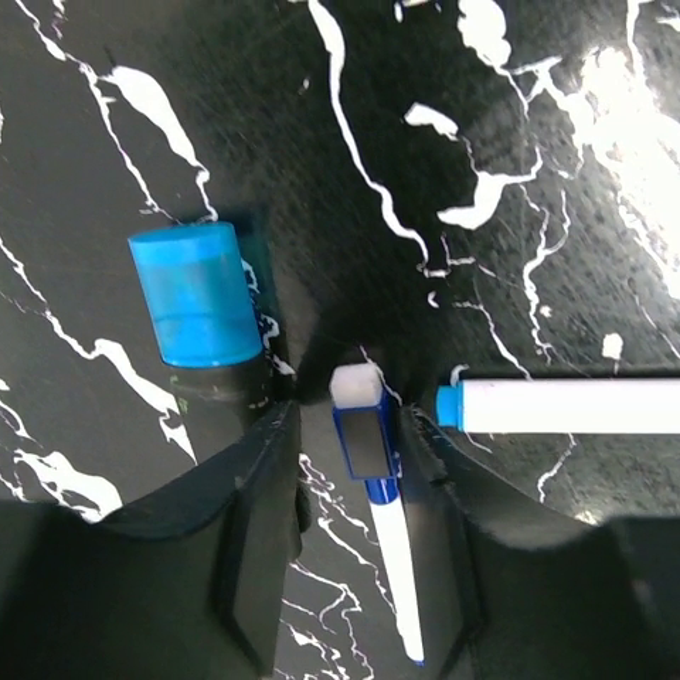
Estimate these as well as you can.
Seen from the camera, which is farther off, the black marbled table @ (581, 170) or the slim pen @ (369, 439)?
the slim pen
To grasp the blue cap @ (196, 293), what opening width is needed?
~0.026 m
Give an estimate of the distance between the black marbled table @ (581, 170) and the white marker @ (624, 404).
~0.058 m
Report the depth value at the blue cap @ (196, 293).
~0.129 m
